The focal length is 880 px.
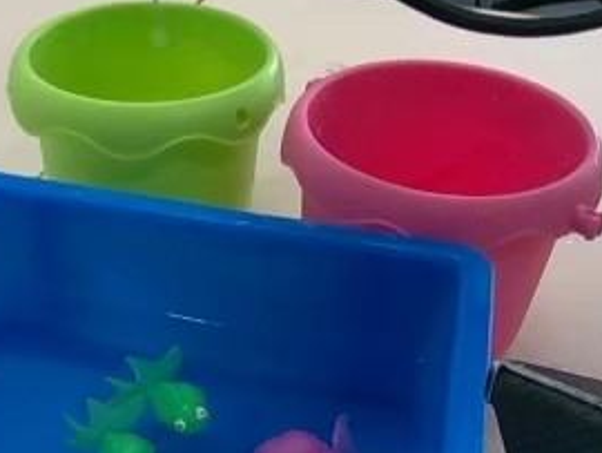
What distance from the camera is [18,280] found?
32.4 cm

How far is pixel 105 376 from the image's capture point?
325 millimetres

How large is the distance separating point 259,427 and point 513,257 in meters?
0.106

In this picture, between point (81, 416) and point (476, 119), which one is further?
point (476, 119)

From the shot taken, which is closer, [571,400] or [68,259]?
[571,400]

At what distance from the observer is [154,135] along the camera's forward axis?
341mm

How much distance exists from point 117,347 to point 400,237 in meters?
0.114

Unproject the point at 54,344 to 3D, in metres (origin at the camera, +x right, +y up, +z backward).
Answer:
(-0.096, -0.046, -0.331)

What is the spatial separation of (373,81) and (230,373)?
5.60 inches

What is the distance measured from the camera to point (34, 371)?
325 mm

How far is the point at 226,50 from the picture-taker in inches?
16.89

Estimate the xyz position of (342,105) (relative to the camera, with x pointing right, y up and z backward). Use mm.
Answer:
(16, 48, -374)

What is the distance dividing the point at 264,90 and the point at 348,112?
0.041 m

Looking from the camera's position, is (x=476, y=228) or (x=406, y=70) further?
(x=406, y=70)

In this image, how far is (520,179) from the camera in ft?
1.281

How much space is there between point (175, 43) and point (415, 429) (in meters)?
0.226

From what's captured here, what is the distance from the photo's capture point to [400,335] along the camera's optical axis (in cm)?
30.6

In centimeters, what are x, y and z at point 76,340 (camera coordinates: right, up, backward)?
(-8.7, -4.4, -33.0)

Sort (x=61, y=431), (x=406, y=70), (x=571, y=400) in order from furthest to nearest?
(x=406, y=70), (x=61, y=431), (x=571, y=400)

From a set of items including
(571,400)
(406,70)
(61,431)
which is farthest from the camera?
(406,70)

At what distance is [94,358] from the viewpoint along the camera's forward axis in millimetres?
329

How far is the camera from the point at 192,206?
0.311 metres

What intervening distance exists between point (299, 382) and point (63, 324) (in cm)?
9.4
